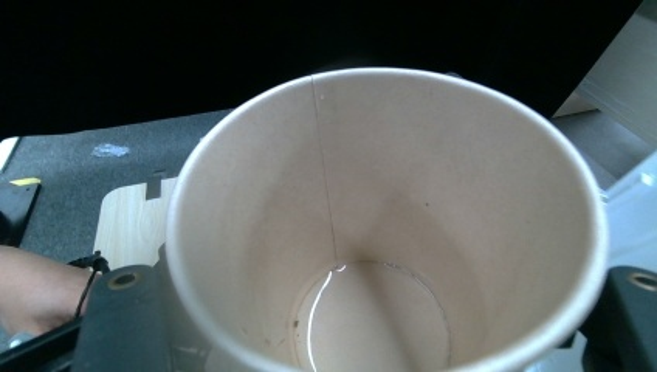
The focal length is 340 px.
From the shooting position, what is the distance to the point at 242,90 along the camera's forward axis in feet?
4.689

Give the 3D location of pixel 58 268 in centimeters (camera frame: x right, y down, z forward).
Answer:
(-23.7, 7.3, 29.4)

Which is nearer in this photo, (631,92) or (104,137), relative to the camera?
(631,92)

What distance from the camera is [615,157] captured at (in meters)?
1.640

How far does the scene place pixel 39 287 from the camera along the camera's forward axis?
10.84 inches

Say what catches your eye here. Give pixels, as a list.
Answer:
- paper cup (372, 233)

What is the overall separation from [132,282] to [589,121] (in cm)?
230.3

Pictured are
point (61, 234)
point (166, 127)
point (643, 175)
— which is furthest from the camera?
point (166, 127)

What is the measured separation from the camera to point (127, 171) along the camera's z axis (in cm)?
143.1

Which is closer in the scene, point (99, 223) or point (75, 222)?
point (99, 223)

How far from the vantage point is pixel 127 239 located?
448mm

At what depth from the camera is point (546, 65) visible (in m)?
1.194

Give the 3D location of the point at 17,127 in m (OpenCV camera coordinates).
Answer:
(-1.179, -0.219, 1.272)

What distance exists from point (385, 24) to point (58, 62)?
1.196 metres

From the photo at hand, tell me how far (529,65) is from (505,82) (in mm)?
173

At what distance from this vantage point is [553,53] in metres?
1.151

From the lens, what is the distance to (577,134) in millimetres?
1743

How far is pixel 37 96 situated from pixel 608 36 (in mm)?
1885
